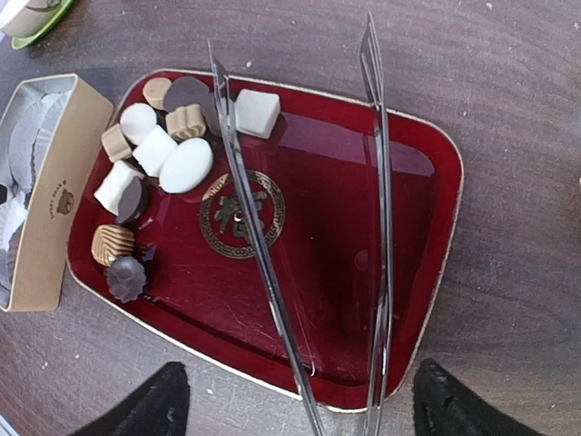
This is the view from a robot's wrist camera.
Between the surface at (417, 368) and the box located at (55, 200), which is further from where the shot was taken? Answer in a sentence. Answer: The box located at (55, 200) lies farther out.
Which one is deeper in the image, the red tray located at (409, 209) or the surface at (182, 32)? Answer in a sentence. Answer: The surface at (182, 32) lies farther out.
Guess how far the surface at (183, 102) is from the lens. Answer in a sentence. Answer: It's 0.188 m away.
